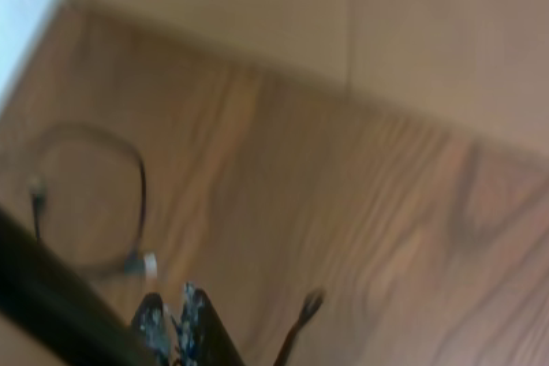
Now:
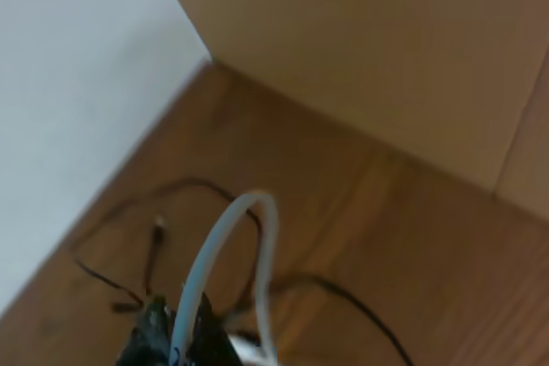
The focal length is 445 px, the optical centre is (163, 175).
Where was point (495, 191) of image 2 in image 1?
[348, 89]
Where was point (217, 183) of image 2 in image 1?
[90, 122]
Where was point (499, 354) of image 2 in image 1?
[364, 244]
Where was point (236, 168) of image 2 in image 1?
[106, 109]
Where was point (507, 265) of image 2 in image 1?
[365, 159]
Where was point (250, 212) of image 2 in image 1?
[125, 152]
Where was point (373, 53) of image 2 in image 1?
out of view
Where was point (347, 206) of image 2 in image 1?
[217, 129]
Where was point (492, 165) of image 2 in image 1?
[339, 63]
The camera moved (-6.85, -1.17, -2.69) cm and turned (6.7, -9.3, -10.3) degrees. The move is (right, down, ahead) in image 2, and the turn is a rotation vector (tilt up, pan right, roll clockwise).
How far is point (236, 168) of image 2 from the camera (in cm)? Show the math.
Match in image 1: (106, 109)
Lens distortion: small
With the camera's turn undone = (106, 109) rotated by (-6.7, 9.3, 10.3) degrees = (186, 159)
Parallax in x = 186 - 236 = -50 px
Pixels from centre = 186 - 163 = 23 px
Depth = (focal length * move right - pixels from centre * move ahead) / parallax = (445 * (-6.85) - 23 * (-2.69)) / (-50) = (-3048.25 - (-61.87)) / (-50) = -2986.38 / (-50) = 59.7 cm
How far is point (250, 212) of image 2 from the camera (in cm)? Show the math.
Match in image 1: (125, 152)
Lens distortion: small
With the camera's turn undone = (125, 152) rotated by (-6.7, 9.3, 10.3) degrees = (197, 204)
Parallax in x = 197 - 250 = -53 px
Pixels from centre = 197 - 163 = 34 px
Depth = (focal length * move right - pixels from centre * move ahead) / parallax = (445 * (-6.85) - 34 * (-2.69)) / (-53) = (-3048.25 - (-91.46)) / (-53) = -2956.79 / (-53) = 55.8 cm
